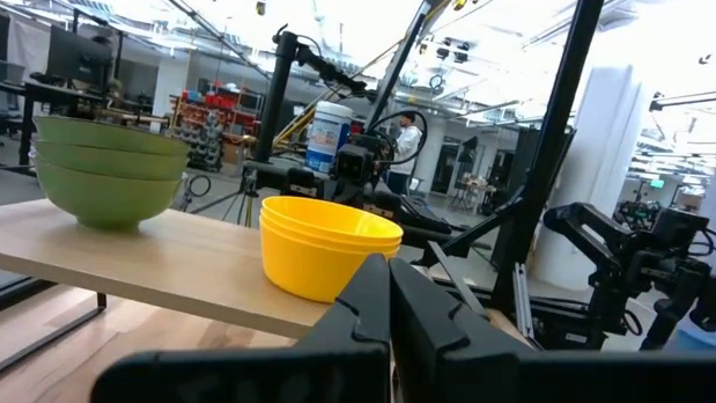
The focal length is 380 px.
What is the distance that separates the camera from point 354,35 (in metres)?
4.42

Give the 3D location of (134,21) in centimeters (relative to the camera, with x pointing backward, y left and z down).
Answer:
(-438.3, 262.5, -211.4)

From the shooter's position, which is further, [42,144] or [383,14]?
[383,14]

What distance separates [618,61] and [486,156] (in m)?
1.68

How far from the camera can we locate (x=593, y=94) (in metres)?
3.52

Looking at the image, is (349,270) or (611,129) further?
(611,129)

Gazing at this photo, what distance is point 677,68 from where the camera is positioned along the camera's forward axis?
11.721ft

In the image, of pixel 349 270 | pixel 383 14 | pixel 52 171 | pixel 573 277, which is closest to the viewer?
pixel 349 270

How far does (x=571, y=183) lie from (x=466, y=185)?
1133 millimetres

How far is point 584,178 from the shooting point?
362.7 centimetres

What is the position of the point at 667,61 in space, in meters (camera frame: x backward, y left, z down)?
(-3.548, -2.947, -1.325)

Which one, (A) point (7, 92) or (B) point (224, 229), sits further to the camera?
(A) point (7, 92)

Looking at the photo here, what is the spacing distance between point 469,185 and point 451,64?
4.817 feet

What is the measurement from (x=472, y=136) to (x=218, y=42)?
3.32 metres

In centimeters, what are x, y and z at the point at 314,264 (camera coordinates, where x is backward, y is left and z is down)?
(-28.9, 3.4, 4.9)

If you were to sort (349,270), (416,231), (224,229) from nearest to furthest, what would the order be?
(349,270) < (224,229) < (416,231)

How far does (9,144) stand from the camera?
11.866 ft

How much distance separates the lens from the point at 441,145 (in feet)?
15.34

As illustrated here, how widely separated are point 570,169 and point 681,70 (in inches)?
53.41

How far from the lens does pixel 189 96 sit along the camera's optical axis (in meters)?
4.51

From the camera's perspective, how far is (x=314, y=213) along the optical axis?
40.2 centimetres

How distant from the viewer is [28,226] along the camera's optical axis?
1.106 feet
